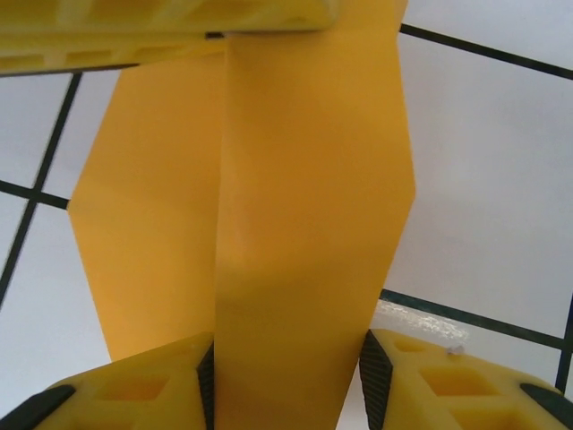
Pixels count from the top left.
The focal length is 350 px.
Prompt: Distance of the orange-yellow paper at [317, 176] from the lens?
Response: approx. 7.6 cm

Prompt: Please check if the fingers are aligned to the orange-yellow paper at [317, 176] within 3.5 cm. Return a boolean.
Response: false

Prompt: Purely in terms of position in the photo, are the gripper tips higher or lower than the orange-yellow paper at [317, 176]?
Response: lower

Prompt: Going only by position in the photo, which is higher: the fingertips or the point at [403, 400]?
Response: the fingertips

